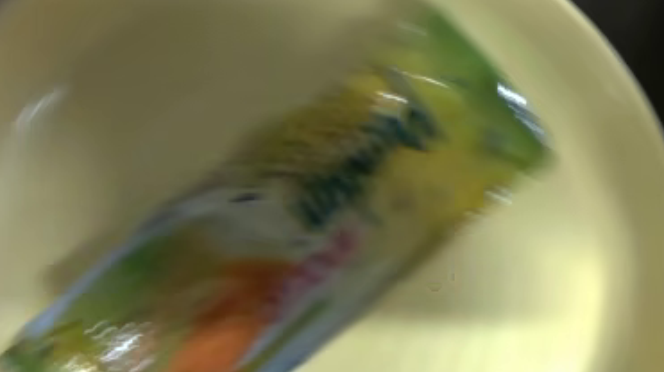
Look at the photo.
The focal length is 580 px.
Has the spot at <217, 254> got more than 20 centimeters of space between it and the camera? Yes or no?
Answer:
no
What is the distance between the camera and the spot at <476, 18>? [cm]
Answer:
13.0 centimeters
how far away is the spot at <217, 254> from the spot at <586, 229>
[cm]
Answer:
8.9 centimeters
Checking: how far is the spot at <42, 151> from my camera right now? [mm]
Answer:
151 millimeters
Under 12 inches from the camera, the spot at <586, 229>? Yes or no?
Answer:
yes
